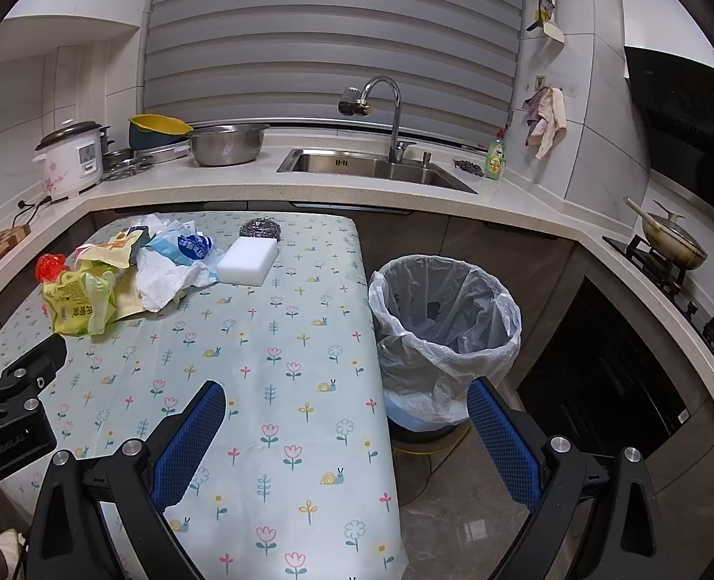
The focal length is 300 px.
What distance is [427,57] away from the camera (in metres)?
0.944

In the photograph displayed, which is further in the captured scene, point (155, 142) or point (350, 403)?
point (155, 142)

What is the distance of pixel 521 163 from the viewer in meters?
1.083

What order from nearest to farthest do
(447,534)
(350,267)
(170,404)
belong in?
1. (170,404)
2. (350,267)
3. (447,534)

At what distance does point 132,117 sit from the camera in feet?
2.446

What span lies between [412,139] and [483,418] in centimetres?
128.9

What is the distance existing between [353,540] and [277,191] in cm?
66.0

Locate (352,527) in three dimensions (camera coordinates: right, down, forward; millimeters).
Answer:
(-2, 182, 177)

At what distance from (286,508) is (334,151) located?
1156 millimetres

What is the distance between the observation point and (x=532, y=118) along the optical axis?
0.904m

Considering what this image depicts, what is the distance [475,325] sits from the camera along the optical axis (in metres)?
0.554

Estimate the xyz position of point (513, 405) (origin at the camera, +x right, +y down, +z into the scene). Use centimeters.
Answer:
(68.5, 49.6, 110.3)

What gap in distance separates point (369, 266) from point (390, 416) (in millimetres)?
460

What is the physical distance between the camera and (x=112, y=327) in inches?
12.04

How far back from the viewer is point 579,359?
78.3 centimetres

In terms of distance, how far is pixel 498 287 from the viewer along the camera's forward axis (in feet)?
1.594

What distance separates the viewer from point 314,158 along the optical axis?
1060mm

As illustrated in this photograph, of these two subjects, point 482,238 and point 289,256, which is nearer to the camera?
point 289,256

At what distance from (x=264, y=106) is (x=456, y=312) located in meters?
1.079

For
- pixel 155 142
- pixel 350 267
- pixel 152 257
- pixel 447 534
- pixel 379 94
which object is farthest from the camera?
pixel 379 94

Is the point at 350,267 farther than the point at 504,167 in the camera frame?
No

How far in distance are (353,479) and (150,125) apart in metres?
1.357

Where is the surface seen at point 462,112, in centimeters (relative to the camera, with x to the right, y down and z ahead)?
(47.1, -78.8, 110.2)
